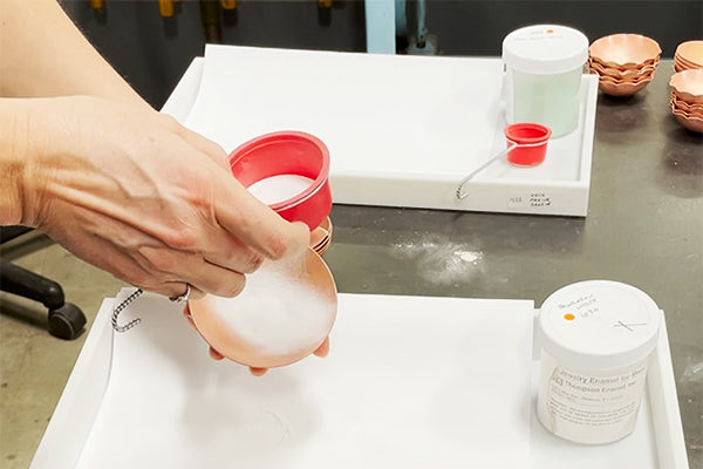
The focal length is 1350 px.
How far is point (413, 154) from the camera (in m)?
1.27
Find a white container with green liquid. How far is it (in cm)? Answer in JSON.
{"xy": [544, 75], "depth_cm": 122.7}
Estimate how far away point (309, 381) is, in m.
1.05
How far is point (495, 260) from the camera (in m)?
1.15
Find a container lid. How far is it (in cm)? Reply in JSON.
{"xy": [599, 325], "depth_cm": 92.9}
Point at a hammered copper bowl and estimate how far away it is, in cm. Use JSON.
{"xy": [272, 313], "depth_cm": 98.8}
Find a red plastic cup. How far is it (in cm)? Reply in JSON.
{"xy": [288, 163], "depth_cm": 105.7}
